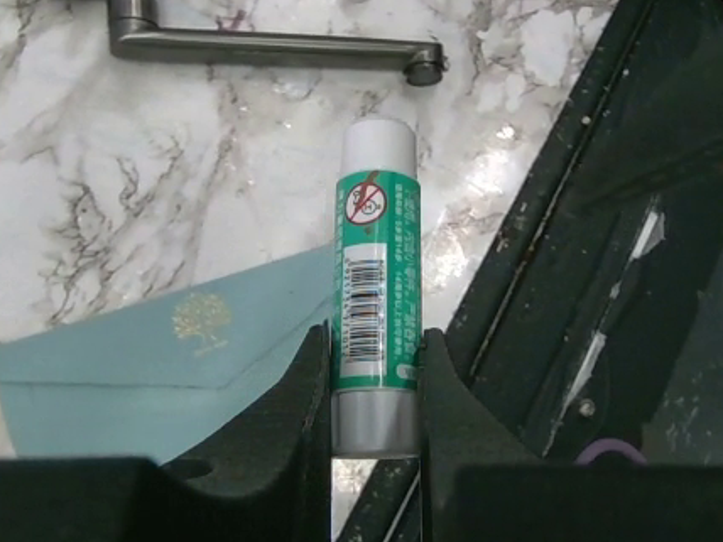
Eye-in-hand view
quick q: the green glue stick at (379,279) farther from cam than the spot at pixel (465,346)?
no
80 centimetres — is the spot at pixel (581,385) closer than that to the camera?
yes
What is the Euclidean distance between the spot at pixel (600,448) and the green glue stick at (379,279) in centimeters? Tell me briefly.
Around 33.8 centimetres, point to point.
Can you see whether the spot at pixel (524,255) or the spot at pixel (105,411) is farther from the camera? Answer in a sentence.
The more distant is the spot at pixel (524,255).
